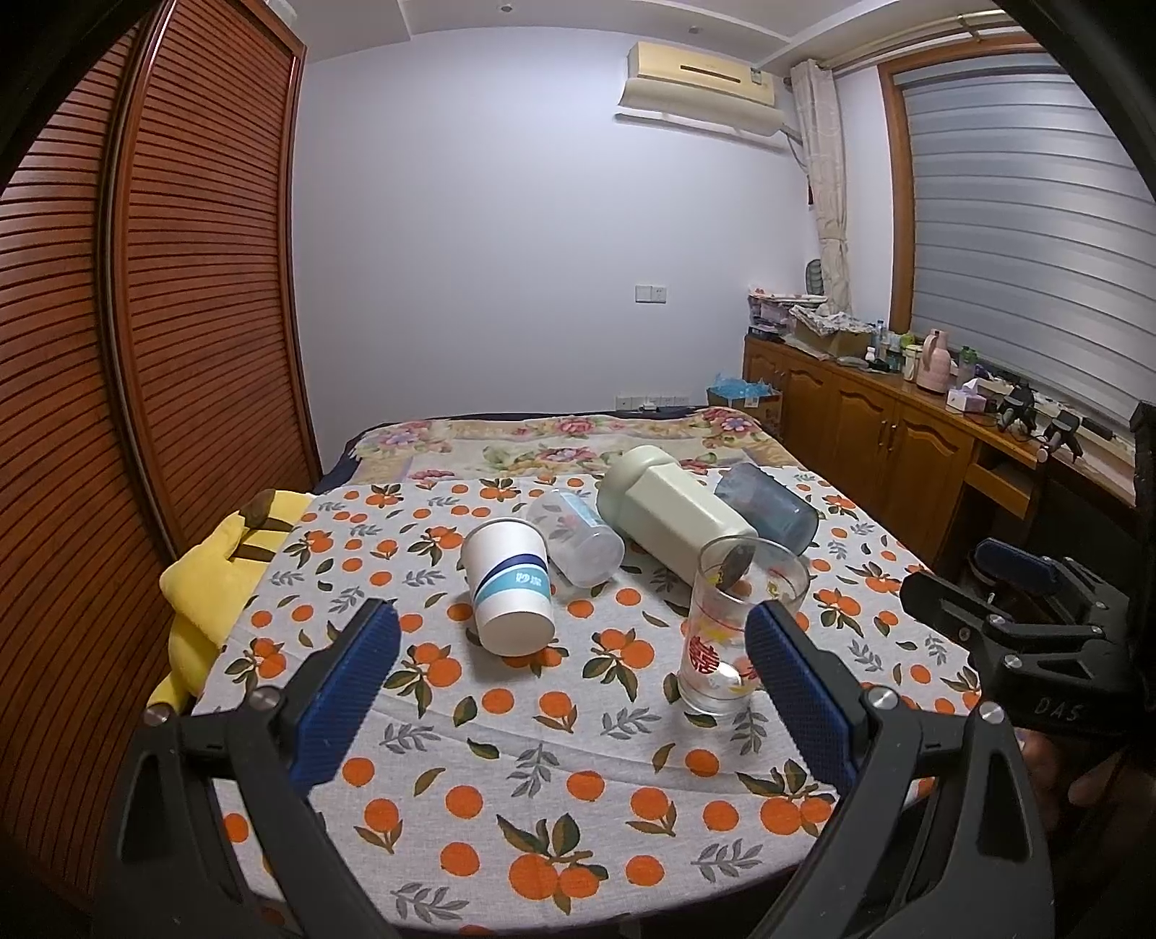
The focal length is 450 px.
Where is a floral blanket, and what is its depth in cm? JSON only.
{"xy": [716, 438], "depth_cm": 141.8}
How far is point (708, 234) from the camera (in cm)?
206.6
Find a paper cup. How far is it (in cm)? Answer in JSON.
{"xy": [503, 552], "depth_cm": 30.5}
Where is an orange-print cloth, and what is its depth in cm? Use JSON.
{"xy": [548, 790], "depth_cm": 20.0}
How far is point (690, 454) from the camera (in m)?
1.325
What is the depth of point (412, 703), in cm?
24.7
